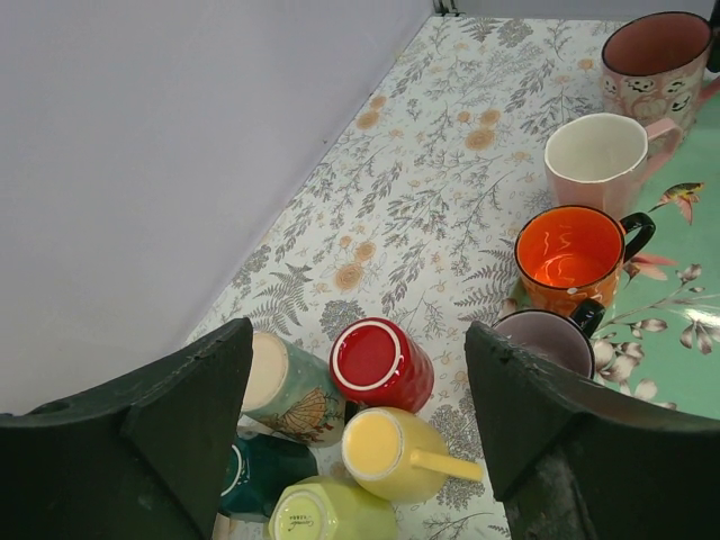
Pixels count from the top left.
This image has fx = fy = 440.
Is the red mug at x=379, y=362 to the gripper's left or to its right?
right
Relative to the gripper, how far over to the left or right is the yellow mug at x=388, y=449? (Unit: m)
right by 0.023 meters
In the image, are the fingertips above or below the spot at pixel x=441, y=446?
above
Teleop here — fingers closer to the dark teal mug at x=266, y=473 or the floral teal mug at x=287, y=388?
the floral teal mug
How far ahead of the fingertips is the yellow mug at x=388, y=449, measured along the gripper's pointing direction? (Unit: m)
0.038 meters
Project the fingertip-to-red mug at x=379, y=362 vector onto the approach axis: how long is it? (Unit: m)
0.121 meters
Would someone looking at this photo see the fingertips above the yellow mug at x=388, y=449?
yep
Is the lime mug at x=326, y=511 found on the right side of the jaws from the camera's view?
nope
